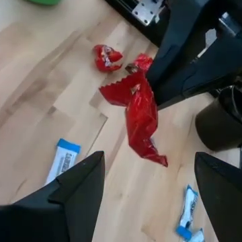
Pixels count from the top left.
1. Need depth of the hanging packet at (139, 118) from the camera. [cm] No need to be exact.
Approx. 12 centimeters
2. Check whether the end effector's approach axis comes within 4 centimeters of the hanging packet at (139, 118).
Yes
